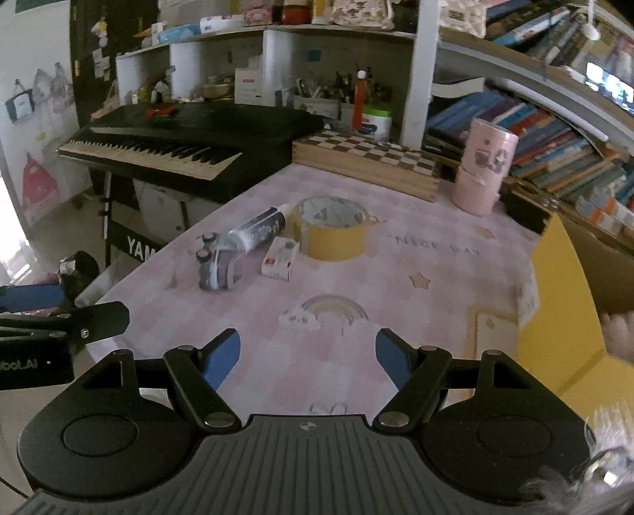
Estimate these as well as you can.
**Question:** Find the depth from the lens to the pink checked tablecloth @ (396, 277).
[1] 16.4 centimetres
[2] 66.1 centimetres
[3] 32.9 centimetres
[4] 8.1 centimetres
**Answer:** 3

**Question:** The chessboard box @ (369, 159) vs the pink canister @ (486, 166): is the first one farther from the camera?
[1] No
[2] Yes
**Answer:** 2

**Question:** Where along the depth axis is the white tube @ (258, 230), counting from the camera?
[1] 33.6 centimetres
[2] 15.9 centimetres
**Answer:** 1

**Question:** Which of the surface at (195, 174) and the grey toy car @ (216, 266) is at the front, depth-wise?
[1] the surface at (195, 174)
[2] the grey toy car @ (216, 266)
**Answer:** 2

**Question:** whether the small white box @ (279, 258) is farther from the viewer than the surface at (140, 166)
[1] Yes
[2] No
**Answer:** 2

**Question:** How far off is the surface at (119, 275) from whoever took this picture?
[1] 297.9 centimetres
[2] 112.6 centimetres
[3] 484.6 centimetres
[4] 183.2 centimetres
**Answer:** 2

